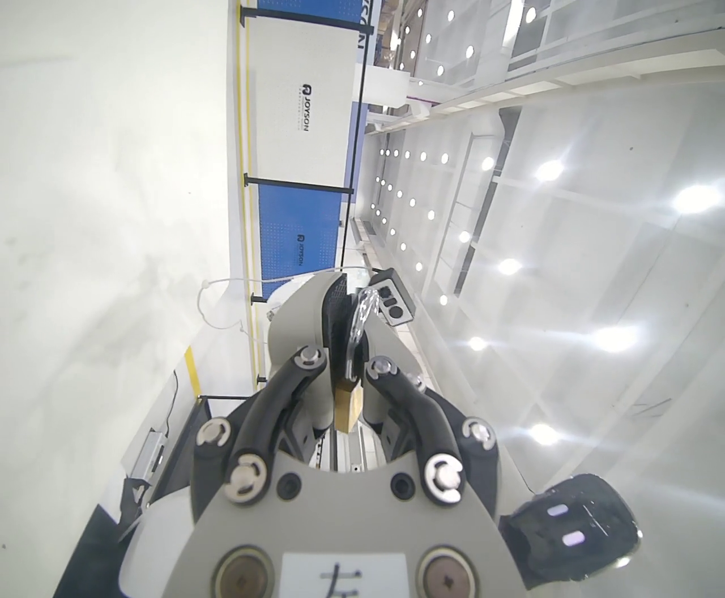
The camera sees the point at (335, 212) at a depth of 3.18m.
Of the two, the point at (635, 110) and the point at (190, 138), the farther is the point at (635, 110).
The point at (415, 206) sits 8.50m from the camera.
Out of the point at (332, 92) and the point at (506, 374), the one further from the camera is the point at (506, 374).
In this image, the depth of the point at (245, 336) is roughly 3.62m.
The distance of the point at (332, 92) from the point at (190, 138) is about 2.84m.
Measured point to point, the point at (245, 336) and the point at (506, 374) are 5.63m apart.
